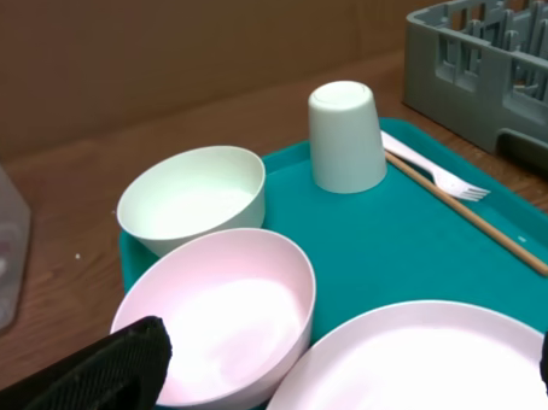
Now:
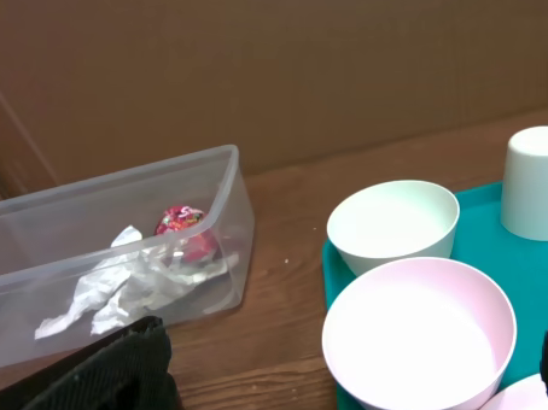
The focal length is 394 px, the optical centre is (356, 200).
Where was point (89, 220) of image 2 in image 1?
out of view
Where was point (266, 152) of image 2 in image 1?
[39, 126]
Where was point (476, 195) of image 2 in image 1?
[289, 155]
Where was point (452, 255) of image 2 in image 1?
[265, 219]
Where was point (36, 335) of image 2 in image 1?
out of view
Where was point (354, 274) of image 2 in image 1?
[159, 258]
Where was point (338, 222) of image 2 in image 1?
[131, 203]
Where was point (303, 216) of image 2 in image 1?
[98, 199]
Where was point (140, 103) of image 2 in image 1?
out of view
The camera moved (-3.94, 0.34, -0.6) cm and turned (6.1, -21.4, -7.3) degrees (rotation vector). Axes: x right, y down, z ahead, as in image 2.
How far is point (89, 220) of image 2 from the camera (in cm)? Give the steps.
Match in image 1: out of view, so can't triangulate
Depth ≈ 47.4 cm
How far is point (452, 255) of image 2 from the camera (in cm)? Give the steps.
Match in image 1: (265, 219)
Lens distortion: small
Corrected for the turn = (265, 219) rotated by (-6.1, 21.4, 7.3) degrees = (409, 259)
Disparity in x = 409 - 452 = -43 px
Pixels from centre = 409 - 356 = 53 px
Depth = (focal length * move right - pixels from centre * move ahead) / disparity = (394 * (-3.94) - 53 * (-0.6)) / (-43) = (-1552.36 - (-31.8)) / (-43) = -1520.56 / (-43) = 35.4 cm
